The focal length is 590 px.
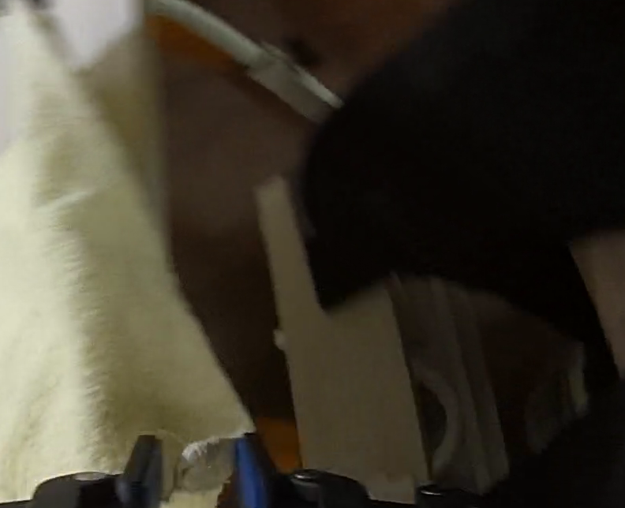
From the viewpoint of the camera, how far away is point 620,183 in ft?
0.925

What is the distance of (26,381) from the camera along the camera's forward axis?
9.15 inches

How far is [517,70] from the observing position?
0.284 meters

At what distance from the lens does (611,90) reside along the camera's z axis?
0.858ft

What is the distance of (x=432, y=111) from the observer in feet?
1.054

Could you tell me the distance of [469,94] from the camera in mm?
304

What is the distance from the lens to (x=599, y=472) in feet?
0.793

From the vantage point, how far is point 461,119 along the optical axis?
312 mm
